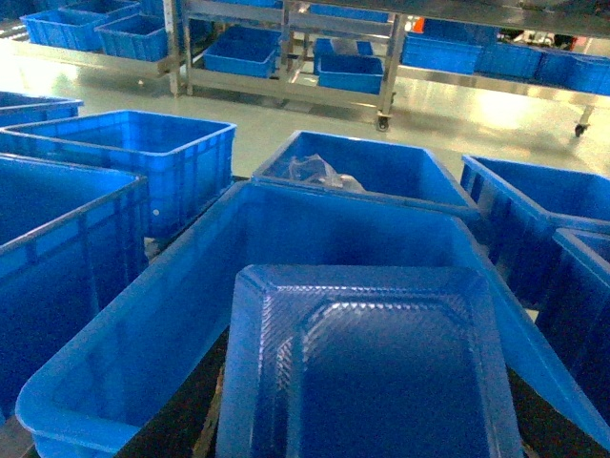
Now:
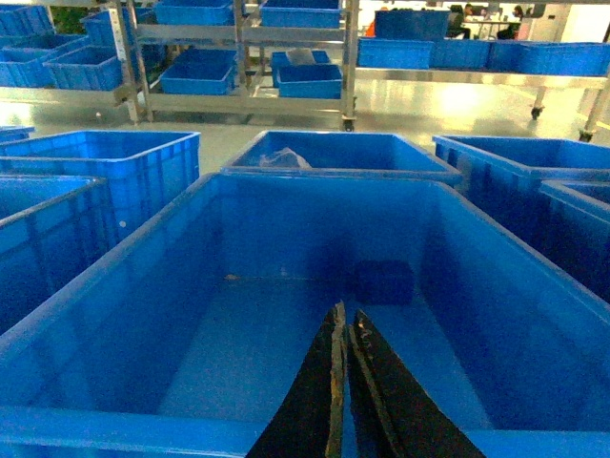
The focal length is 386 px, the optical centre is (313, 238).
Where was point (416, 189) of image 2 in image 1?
[433, 221]
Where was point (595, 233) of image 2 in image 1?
[596, 292]
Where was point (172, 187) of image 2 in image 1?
[204, 178]
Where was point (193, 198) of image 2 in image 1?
[223, 210]
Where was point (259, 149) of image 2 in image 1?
[291, 151]
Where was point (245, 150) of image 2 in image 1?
[277, 154]
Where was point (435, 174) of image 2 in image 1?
[453, 208]
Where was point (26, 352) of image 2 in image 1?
[82, 363]
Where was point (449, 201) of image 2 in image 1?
[461, 241]
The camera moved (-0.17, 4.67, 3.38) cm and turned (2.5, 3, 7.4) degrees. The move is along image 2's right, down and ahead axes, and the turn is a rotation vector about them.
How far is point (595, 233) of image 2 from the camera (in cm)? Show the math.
In image 1: (596, 292)
Lens distortion: small
Without the rotation = (596, 292) rotated by (-2.5, -3, -7.4) degrees = (573, 272)
Shift in y = 272 - 233 = 39 px
Pixels from centre = 272 - 238 = 34 px
Depth = (focal length * move down - pixels from centre * move ahead) / shift = (386 * 4.67 - 34 * 3.38) / 39 = (1802.62 - 114.92) / 39 = 1687.7 / 39 = 43.3 cm
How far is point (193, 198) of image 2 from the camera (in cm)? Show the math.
In image 1: (223, 210)
Lens distortion: small
Without the rotation = (223, 210) rotated by (-2.5, -3, -7.4) degrees = (200, 240)
Shift in y = 240 - 198 = 42 px
Pixels from centre = 240 - 238 = 2 px
Depth = (focal length * move down - pixels from centre * move ahead) / shift = (386 * 4.67 - 2 * 3.38) / 42 = (1802.62 - 6.76) / 42 = 1795.86 / 42 = 42.8 cm
